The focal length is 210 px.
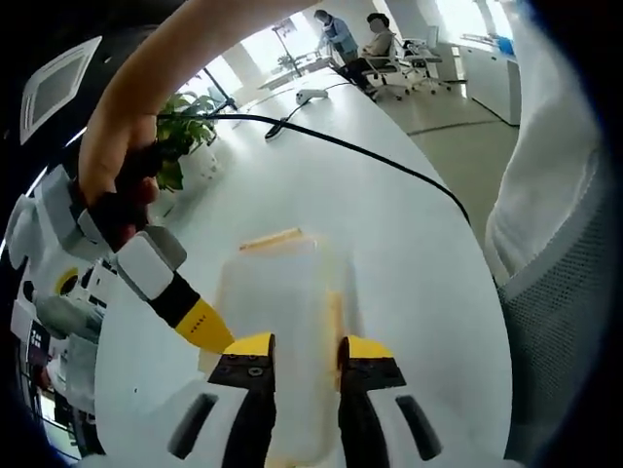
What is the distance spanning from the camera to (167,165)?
1.409 feet

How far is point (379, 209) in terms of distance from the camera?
0.779ft

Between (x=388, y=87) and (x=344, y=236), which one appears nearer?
(x=344, y=236)

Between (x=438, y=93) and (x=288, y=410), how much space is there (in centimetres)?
330.1

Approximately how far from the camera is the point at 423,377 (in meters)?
0.12

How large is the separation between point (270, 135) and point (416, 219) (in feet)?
1.67

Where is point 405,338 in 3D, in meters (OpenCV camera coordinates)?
(0.082, 0.083, 0.147)

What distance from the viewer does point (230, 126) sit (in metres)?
1.07

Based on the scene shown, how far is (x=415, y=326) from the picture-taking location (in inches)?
5.87

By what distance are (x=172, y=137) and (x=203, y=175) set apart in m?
0.16

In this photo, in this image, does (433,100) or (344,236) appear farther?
(433,100)

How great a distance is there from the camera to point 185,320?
0.301 feet

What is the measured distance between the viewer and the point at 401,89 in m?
2.21

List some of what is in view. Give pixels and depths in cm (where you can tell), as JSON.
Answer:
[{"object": "clear plastic food container", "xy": [282, 292]}, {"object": "black cable", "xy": [369, 152]}, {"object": "yellow latch", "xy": [270, 239]}, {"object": "potted plant", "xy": [185, 131], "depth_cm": 43.2}, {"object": "white table", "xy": [400, 235], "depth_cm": 20.6}]

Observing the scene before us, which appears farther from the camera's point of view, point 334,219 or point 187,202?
point 187,202

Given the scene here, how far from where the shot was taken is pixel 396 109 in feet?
6.30

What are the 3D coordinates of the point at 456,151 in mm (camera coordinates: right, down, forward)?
(1185, -719, 1233)

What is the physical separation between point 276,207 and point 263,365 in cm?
27.5
